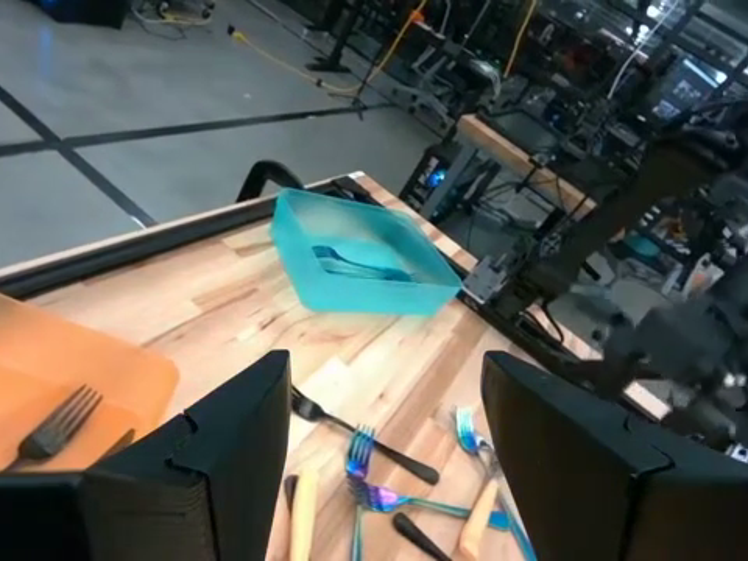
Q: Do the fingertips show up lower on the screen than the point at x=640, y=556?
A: No.
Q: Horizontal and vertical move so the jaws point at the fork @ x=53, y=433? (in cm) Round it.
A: Slide 22 cm to the left and 17 cm down.
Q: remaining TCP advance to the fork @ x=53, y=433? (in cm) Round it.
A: Approximately 21 cm.
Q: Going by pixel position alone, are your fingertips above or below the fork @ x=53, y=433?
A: In the photo, the fingertips are above the fork @ x=53, y=433.
